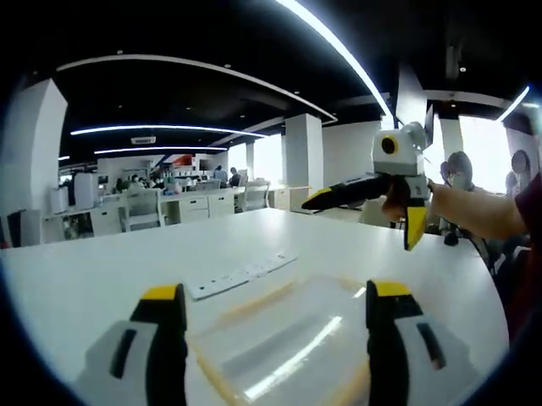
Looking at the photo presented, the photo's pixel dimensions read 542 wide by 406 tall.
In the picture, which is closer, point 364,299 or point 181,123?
point 364,299

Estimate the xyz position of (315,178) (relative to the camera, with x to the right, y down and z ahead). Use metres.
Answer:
(1.138, -0.651, 4.774)

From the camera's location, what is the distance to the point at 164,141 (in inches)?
235.42

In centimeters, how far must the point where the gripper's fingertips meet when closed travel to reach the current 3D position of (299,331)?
16.6

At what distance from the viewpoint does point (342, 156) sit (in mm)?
5234

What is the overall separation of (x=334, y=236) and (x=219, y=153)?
6801 millimetres

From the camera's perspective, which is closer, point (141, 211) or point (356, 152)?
point (141, 211)

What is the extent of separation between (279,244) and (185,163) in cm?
706.6

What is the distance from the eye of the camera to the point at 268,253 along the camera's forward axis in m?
0.496

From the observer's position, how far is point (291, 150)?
4824mm

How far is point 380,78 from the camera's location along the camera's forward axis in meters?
2.302

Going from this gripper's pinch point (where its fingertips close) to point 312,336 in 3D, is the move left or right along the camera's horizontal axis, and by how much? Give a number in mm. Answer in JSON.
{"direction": "right", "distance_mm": 57}

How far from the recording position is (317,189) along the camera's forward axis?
15.992ft

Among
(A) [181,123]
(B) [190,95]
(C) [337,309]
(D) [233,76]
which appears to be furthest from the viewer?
(A) [181,123]

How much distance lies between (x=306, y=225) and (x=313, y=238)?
173 millimetres

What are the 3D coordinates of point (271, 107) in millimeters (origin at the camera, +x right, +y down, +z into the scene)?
(-64, -2554, 4335)

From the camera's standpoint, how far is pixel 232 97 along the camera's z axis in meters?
3.517

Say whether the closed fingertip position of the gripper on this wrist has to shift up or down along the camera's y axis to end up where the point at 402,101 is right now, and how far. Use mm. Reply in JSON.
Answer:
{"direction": "up", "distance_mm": 487}

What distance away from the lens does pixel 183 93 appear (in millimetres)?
2849

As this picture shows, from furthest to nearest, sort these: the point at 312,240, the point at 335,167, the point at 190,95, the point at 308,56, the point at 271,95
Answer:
the point at 335,167 > the point at 271,95 > the point at 190,95 > the point at 308,56 > the point at 312,240

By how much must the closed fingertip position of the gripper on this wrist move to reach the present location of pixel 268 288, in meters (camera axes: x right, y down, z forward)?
(-0.009, 0.121, 0.201)

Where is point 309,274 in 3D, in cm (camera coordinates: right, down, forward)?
(8.1, 16.2, 37.5)

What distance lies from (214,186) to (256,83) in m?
2.686

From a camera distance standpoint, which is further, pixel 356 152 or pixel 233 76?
pixel 356 152

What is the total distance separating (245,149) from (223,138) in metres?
0.967

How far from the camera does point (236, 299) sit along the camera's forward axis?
0.942ft

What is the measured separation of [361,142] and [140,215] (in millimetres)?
5542
